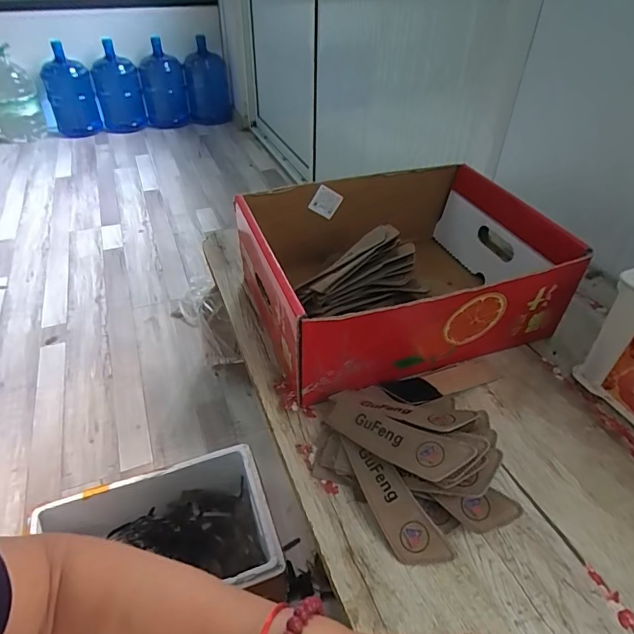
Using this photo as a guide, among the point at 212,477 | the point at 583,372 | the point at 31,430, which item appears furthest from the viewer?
the point at 31,430

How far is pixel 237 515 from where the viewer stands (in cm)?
92.3

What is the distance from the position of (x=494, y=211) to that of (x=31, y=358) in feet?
4.77

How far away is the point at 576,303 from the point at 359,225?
1.209 feet

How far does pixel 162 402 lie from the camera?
130.1 cm

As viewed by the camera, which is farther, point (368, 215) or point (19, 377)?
point (19, 377)

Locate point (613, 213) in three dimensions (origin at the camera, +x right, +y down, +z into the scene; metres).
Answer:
(0.472, -0.165, 0.726)

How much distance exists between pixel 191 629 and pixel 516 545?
313mm

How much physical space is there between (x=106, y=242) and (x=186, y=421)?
4.718 ft

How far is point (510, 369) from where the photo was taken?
1.977ft

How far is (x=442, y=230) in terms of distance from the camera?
82.0cm

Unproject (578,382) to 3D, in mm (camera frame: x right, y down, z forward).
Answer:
(339, 84, 590)

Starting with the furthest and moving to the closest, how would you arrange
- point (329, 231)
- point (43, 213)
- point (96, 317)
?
point (43, 213) → point (96, 317) → point (329, 231)

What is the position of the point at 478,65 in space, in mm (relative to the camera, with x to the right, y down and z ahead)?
(400, -622, 1128)

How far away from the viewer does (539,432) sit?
0.52 meters

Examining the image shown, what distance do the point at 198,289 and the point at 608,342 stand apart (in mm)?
1457

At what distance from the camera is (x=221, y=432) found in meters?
1.19

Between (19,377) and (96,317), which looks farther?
(96,317)

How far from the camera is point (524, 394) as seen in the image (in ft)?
1.87

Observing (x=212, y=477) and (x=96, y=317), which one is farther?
(x=96, y=317)

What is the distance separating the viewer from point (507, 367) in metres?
0.61

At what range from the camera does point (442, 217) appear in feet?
2.67

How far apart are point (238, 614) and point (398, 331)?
323 mm
